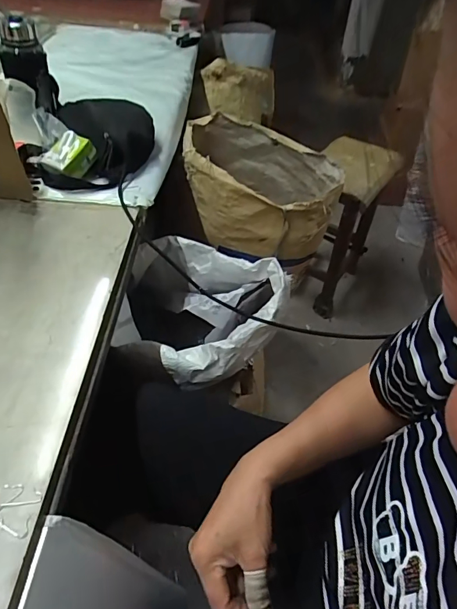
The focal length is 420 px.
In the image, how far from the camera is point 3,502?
0.35 metres

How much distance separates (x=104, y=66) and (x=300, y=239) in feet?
2.78

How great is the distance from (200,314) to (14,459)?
385 mm

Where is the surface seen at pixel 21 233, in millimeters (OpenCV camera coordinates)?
(-298, -101, 604)

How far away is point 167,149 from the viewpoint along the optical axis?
2.822 feet

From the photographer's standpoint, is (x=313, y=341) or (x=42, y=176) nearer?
(x=42, y=176)

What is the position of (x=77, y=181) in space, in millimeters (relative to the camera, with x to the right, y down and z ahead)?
(-245, -200, 685)

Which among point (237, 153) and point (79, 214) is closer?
point (79, 214)

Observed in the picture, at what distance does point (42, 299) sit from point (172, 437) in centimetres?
25.4

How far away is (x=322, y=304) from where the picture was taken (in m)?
1.68

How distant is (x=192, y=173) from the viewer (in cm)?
92.8

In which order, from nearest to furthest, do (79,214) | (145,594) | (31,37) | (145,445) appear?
(145,594), (145,445), (79,214), (31,37)

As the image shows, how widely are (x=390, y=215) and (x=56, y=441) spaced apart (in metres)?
1.93

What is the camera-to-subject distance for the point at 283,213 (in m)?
0.90

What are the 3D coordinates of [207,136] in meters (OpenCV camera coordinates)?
(-0.055, -0.449, 1.123)

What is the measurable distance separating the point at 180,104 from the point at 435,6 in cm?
159.4

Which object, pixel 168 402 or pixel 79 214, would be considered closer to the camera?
pixel 168 402

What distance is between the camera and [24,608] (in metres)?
0.31

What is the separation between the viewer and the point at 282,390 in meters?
1.32

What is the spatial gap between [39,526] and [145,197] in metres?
0.50

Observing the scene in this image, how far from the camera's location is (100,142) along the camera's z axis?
71.7cm

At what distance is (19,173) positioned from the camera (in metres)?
0.64

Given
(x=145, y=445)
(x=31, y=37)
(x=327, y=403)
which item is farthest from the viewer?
(x=31, y=37)
